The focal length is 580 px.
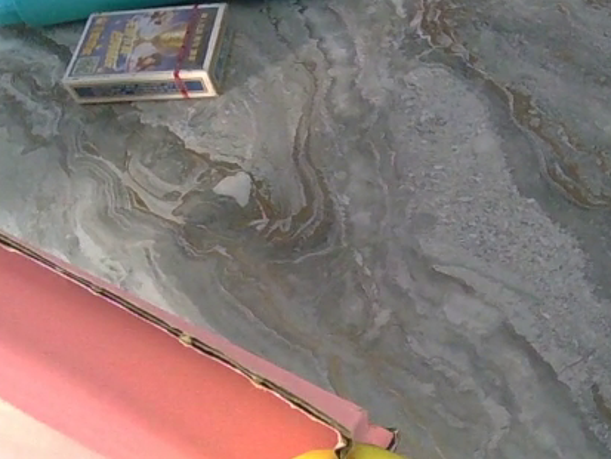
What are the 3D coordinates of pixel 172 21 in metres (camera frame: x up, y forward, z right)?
(0.123, 0.352, -0.078)

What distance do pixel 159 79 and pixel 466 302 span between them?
0.682ft

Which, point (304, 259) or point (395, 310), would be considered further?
point (304, 259)

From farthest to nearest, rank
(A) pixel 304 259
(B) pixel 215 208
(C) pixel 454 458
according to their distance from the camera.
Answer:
(B) pixel 215 208 > (A) pixel 304 259 > (C) pixel 454 458

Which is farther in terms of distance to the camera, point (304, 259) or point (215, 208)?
point (215, 208)

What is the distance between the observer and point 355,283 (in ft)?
0.848

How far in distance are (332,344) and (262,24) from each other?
0.217 metres

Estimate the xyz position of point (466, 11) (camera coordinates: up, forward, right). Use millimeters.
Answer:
(128, 341, 95)

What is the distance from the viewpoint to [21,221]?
314 mm

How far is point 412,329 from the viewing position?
0.793ft

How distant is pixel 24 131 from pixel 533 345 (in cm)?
30.5

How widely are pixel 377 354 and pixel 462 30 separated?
0.201 metres

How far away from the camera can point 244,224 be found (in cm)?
28.7

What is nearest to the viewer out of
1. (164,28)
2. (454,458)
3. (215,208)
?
(454,458)

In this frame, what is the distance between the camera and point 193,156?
31.7 cm

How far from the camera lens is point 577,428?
20.8 centimetres

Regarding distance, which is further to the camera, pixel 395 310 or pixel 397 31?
pixel 397 31

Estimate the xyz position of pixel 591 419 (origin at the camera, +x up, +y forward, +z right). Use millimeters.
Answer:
(-72, 209, 108)

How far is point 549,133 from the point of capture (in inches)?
11.15

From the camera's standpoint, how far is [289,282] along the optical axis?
0.868ft

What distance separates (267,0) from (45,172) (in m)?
0.173

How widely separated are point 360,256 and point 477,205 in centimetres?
6.1

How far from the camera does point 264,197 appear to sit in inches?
11.56
